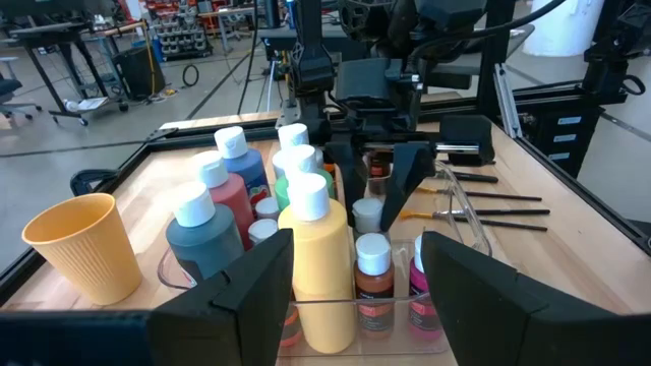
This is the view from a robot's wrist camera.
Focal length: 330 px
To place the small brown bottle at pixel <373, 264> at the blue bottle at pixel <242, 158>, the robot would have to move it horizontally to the left in the image.
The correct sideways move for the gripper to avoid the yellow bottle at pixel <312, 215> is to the right.
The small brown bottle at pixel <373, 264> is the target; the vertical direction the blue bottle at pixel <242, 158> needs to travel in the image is down.
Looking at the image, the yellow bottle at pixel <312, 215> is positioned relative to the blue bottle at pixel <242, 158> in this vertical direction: down.
